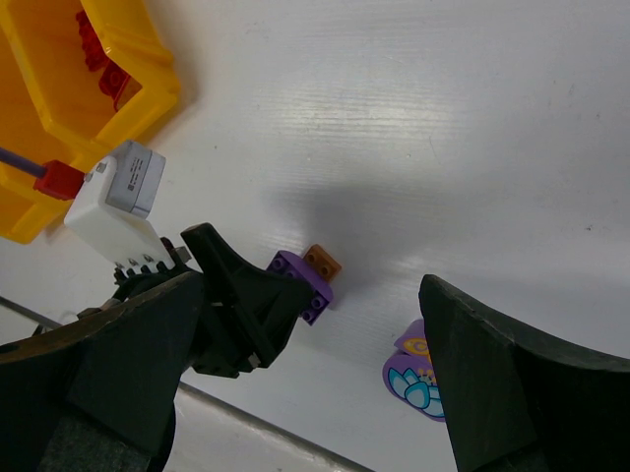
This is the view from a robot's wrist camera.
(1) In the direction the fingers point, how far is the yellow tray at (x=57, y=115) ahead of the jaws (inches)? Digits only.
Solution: 9.8
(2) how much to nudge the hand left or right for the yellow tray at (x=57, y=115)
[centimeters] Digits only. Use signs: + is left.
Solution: +25.9
